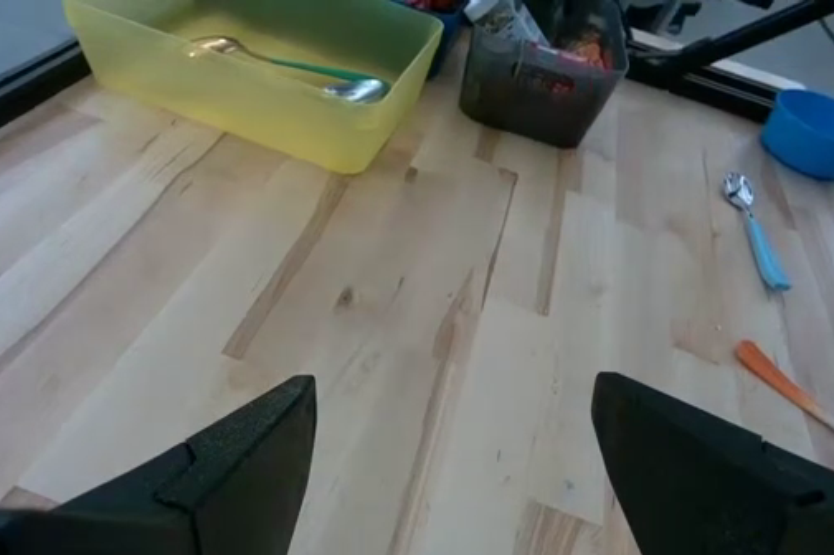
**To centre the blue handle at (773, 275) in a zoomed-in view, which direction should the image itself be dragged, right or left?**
Left.

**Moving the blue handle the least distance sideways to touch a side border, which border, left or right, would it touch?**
Right.

